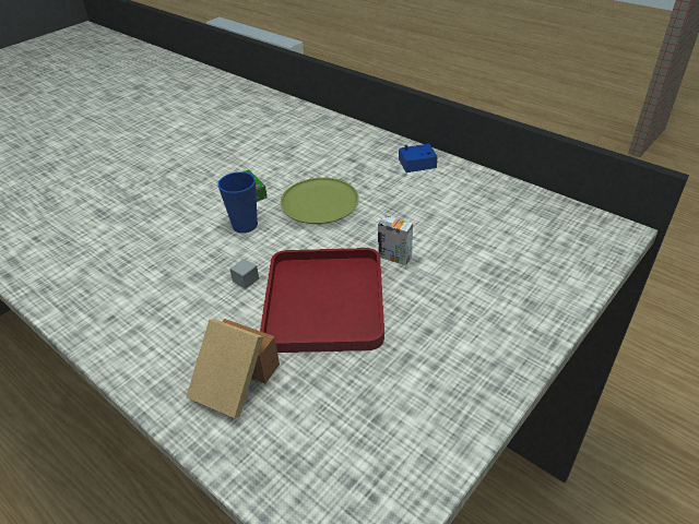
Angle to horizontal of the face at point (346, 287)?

around 0 deg

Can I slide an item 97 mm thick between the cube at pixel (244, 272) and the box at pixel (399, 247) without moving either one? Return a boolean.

true

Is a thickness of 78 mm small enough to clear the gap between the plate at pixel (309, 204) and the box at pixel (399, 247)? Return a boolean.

true

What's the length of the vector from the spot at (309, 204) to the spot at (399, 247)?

around 246 mm

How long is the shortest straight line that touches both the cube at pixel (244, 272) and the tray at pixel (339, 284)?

around 20 mm

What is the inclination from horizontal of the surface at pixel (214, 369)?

around 45 deg

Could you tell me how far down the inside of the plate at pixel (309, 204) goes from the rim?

around 9 mm

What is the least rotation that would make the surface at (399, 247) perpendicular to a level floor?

around 0 deg

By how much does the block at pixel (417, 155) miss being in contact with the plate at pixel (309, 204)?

around 126 mm

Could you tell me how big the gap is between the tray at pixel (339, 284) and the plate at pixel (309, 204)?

around 89 mm

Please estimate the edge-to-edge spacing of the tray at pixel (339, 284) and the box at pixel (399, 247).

around 7 mm

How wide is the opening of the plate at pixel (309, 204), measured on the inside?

around 147 mm

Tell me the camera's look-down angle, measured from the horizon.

around 41 deg

